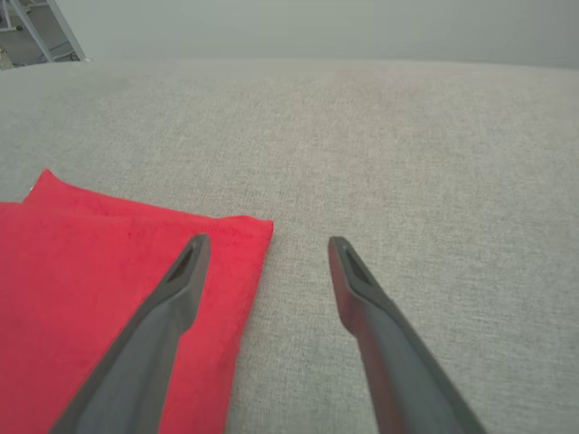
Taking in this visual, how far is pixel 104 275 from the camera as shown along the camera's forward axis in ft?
0.602

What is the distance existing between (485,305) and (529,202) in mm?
96

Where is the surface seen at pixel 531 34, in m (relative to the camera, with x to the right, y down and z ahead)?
(0.395, -0.299, 0.503)

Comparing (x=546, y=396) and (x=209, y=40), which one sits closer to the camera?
(x=546, y=396)

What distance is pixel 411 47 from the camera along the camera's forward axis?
1.820 feet

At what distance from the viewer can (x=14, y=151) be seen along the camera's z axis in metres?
0.292

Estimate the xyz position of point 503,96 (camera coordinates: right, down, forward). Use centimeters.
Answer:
(21.6, -12.2, 31.5)

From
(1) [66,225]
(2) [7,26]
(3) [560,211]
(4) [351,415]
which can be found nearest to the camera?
(4) [351,415]

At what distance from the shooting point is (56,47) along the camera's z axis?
4.746ft

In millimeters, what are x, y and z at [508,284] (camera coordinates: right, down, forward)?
(135, 42, 195)

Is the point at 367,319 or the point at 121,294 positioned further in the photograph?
the point at 121,294

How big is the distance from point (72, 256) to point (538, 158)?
1.201 feet

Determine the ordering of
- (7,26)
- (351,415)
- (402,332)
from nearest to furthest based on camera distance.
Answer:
(402,332), (351,415), (7,26)

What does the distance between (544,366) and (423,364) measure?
159 millimetres

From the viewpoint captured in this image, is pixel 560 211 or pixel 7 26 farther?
pixel 7 26

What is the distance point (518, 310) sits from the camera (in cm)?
18.6

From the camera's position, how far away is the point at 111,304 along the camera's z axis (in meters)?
0.172

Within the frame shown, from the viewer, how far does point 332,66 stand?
0.375 m

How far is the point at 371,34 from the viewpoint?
21.65 inches

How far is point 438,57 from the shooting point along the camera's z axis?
56.0 cm

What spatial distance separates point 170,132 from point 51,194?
0.398 feet

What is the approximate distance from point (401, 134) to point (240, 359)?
22.9cm

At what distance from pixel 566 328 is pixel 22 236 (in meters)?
0.357
